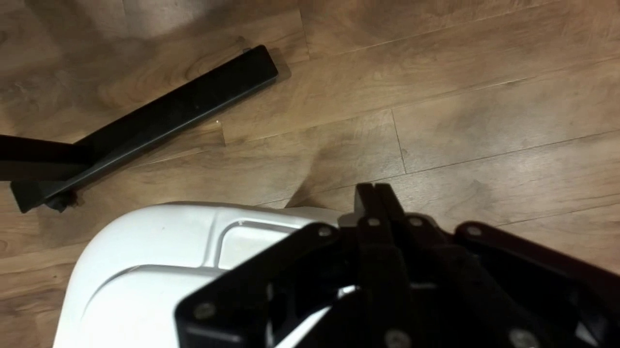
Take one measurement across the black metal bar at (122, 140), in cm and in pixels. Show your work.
True span ≈ 66.4 cm
Endpoints: (16, 199), (270, 59)
Span in the image = √((270 − 16)² + (199 − 59)²) = 290 px
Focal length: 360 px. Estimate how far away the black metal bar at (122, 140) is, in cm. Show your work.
Distance from the camera = focal length × true span ÷ span in the image = 360 × 66.4 ÷ 290 = 82.4 cm
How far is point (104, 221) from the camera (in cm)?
88.5
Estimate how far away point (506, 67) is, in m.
0.79
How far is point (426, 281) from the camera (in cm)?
10.4
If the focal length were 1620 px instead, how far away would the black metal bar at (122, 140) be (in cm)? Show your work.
Distance from the camera = focal length × true span ÷ span in the image = 1620 × 66.4 ÷ 290 = 370.9 cm
